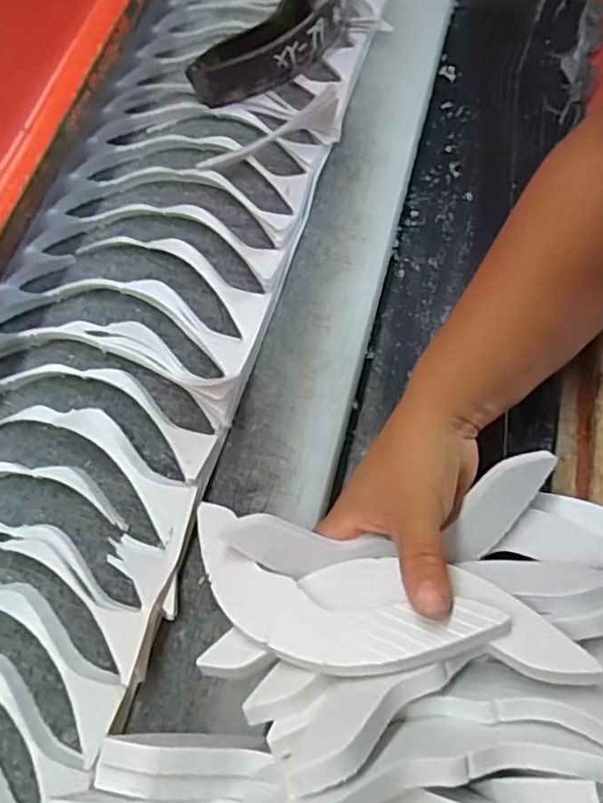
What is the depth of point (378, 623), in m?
0.32
